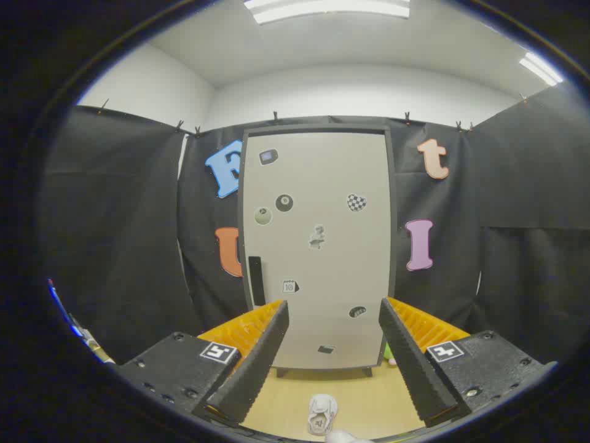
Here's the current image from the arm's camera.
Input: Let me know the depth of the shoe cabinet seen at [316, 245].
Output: Its depth is about 464 millimetres.
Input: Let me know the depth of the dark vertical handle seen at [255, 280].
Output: Its depth is about 470 millimetres.
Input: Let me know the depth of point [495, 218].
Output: Its depth is about 667 millimetres.
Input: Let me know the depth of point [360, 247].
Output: Its depth is about 448 millimetres.
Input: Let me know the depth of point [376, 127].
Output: Its depth is about 443 millimetres.
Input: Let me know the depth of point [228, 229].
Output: Its depth is about 1123 millimetres.
